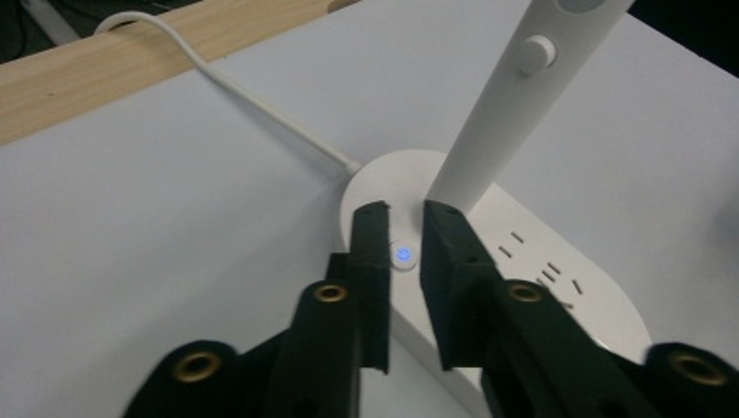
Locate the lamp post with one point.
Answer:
(497, 112)

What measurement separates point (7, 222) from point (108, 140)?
0.217 ft

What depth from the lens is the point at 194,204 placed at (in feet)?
0.713

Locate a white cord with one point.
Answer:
(251,96)

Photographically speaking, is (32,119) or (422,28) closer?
(32,119)

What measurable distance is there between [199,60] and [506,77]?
0.236 m

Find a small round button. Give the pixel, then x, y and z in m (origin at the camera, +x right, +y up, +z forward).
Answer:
(401,255), at (0.016, -0.022, 0.186)

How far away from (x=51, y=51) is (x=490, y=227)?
34.7 cm

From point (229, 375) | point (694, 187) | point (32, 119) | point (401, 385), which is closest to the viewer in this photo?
point (229, 375)

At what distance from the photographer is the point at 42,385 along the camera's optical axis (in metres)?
0.165

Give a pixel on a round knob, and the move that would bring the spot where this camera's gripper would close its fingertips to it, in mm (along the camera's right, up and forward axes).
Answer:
(534, 54), offset (34, 49, -13)

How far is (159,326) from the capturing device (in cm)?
18.3

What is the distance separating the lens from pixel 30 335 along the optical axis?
0.569 ft

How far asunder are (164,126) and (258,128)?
0.059 meters

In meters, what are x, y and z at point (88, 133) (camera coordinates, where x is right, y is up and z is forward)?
(-0.173, 0.047, 0.231)

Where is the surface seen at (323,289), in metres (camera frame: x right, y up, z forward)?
(-0.009, -0.016, 0.073)

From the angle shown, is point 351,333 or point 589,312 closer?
point 351,333

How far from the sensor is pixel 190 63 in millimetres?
299

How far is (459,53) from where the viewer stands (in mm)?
323

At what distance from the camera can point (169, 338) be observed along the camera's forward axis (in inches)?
7.13

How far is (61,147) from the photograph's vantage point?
0.223m
